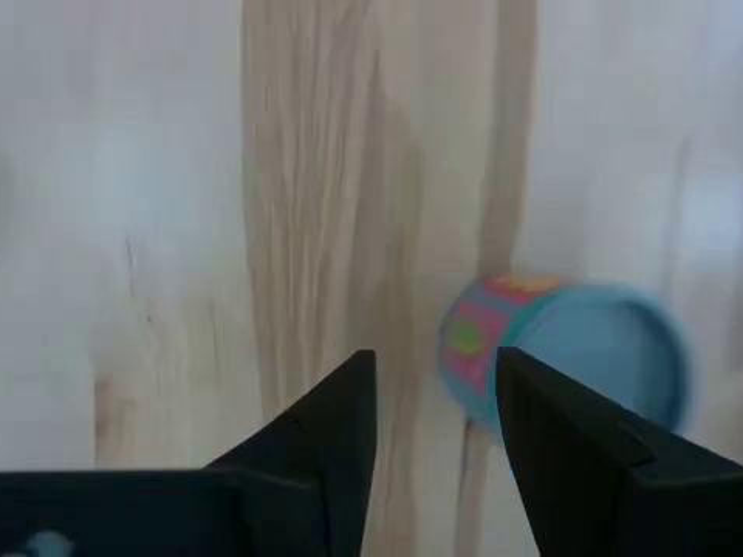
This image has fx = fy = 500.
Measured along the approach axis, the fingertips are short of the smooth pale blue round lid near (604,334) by 44 mm.
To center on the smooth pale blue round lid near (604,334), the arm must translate right.
